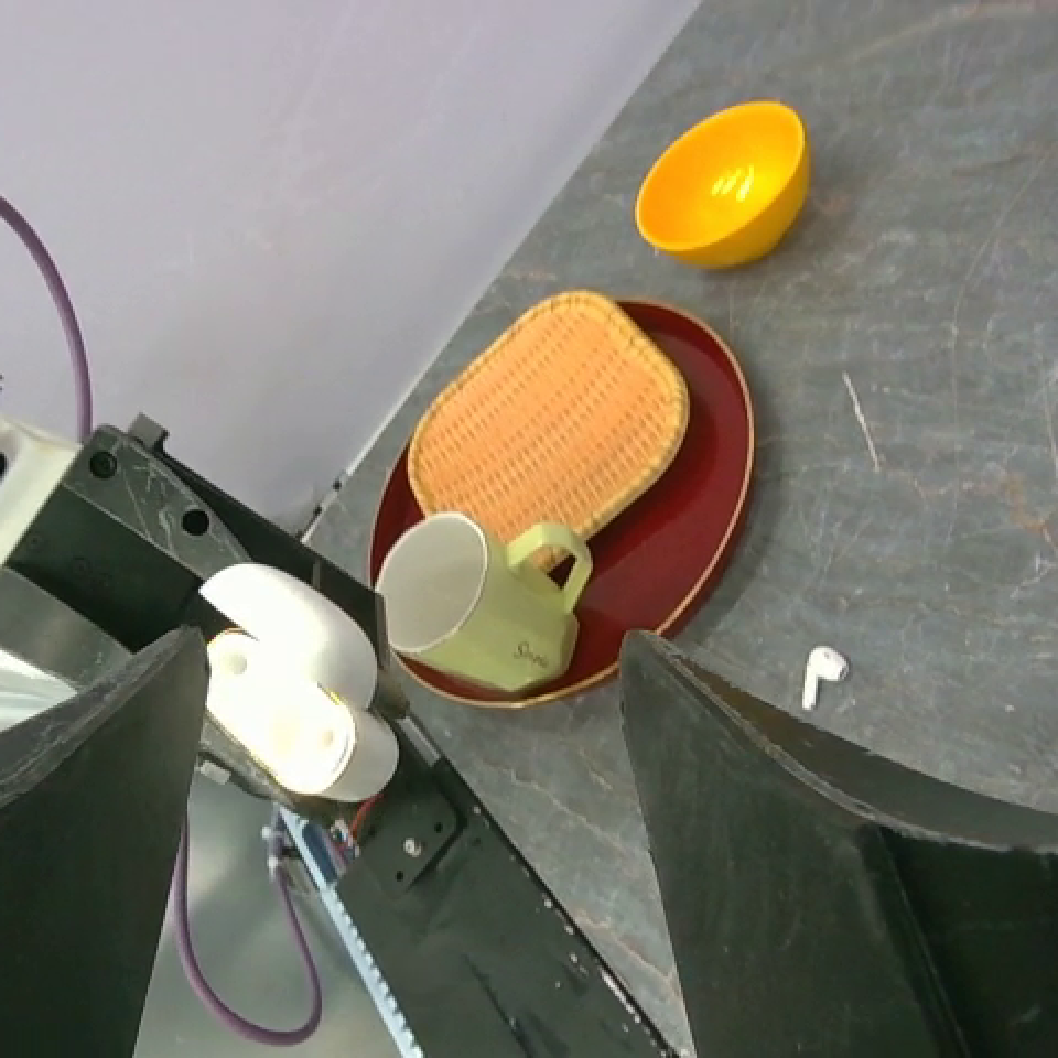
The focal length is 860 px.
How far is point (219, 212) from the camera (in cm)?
69.4
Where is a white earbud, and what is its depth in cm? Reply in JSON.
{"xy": [827, 666], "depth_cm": 41.9}
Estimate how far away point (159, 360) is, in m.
0.725
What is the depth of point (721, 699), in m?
0.108
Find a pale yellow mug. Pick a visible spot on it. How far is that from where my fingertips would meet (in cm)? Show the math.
Where the fingertips would meet: at (412, 651), depth ≈ 14.9 cm
Pale yellow mug: at (474, 611), depth ≈ 44.4 cm
Forward = object depth - fingertip depth = 44.4 - 14.9 = 29.5 cm
Right of the fingertips ≈ 2.8 cm
Down from the fingertips ≈ 2.1 cm
Straight-line distance = √(forward² + right² + down²) = √(29.5² + 2.8² + 2.1²) = 29.7 cm
